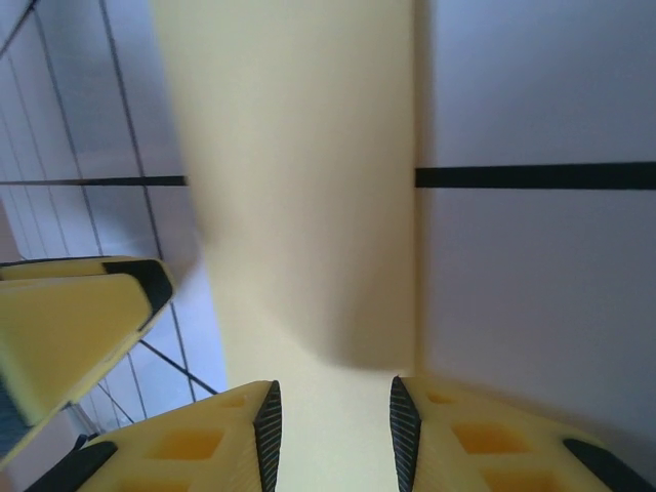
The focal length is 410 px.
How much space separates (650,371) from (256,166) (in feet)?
0.333

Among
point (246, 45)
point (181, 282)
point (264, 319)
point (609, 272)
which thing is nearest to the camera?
point (609, 272)

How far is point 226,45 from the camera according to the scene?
0.115m

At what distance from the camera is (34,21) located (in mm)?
231

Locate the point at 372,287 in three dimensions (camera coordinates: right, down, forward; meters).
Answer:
(0.011, 0.009, 0.101)

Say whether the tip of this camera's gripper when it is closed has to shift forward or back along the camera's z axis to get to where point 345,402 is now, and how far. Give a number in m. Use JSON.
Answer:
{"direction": "forward", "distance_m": 0.028}

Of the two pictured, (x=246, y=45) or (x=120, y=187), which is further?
(x=120, y=187)

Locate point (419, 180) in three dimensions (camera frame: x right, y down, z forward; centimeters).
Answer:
(1.9, -1.4, 8.3)

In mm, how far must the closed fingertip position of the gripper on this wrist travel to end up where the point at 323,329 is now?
28

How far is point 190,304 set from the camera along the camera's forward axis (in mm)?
184

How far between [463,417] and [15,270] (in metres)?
0.158

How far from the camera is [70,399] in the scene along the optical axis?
11.0 cm

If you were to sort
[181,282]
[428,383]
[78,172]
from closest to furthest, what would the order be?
[428,383] < [181,282] < [78,172]

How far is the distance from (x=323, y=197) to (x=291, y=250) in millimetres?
23

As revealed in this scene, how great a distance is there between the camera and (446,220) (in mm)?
81

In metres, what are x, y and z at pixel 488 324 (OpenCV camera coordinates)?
(0.032, 0.015, 0.081)

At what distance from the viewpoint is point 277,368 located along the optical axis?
145 millimetres

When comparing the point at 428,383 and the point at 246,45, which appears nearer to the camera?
the point at 428,383

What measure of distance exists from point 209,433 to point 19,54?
324mm

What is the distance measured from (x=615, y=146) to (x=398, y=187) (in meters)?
0.039

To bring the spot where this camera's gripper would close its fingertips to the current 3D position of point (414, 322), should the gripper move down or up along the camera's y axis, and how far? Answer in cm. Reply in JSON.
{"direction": "up", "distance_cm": 1.8}

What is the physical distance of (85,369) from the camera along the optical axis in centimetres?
10.6

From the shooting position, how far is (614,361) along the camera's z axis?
6.6 cm

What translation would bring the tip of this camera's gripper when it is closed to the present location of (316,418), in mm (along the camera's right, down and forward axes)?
(-6, 22, 43)

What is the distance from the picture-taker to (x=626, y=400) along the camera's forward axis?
0.218 feet

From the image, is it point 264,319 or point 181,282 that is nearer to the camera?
point 264,319

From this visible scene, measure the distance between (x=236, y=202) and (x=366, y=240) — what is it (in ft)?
0.180
